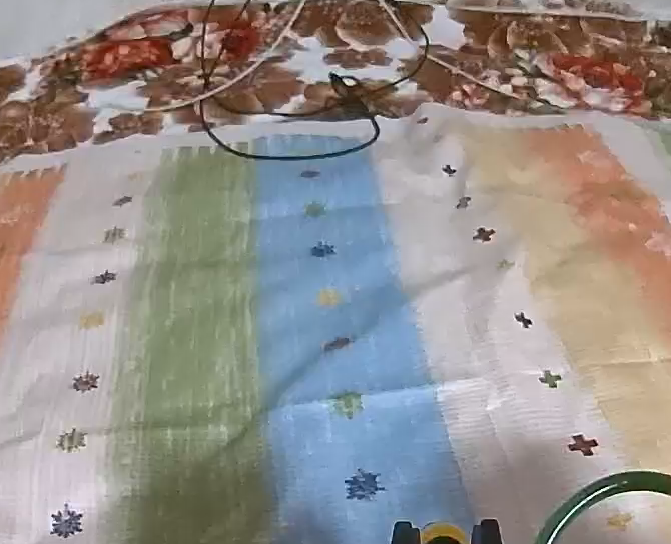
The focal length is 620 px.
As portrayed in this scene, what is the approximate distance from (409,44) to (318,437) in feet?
2.12

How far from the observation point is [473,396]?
38.9 centimetres

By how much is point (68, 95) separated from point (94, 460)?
0.60m

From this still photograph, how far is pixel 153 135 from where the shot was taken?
710 millimetres

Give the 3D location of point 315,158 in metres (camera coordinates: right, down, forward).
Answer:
(-0.023, -0.120, 0.647)

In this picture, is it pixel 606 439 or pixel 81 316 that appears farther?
pixel 81 316

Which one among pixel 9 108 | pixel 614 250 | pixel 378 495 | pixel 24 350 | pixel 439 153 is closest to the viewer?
pixel 378 495

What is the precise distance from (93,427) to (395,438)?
20.2 cm

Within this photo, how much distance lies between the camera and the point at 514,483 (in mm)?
337

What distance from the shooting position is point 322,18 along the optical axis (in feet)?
2.88

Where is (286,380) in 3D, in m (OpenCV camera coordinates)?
(-0.033, 0.072, 0.409)

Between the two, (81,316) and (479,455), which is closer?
(479,455)

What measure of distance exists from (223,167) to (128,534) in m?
0.41

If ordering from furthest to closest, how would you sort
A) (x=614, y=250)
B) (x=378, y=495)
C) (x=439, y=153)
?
(x=439, y=153) → (x=614, y=250) → (x=378, y=495)

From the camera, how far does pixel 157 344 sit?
1.452 feet

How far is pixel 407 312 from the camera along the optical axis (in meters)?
0.45

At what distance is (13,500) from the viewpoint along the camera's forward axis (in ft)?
1.10

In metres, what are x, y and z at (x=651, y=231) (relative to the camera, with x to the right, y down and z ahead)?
(0.306, -0.050, 0.550)

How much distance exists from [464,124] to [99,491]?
555 millimetres

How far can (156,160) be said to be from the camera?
2.161 ft

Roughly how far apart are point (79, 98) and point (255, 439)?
2.027ft

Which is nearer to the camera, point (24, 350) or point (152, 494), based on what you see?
point (152, 494)

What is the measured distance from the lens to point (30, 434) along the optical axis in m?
0.38
